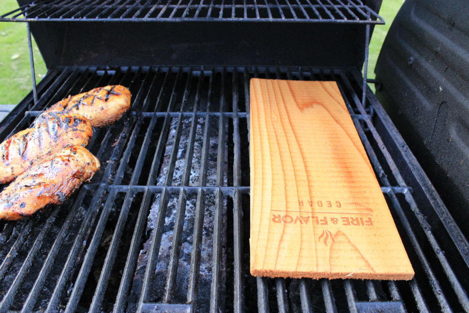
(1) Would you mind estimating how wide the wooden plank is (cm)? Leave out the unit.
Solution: 15.7
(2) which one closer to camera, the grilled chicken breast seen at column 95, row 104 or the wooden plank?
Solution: wooden plank
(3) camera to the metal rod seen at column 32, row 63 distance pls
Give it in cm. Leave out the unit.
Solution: 57.7
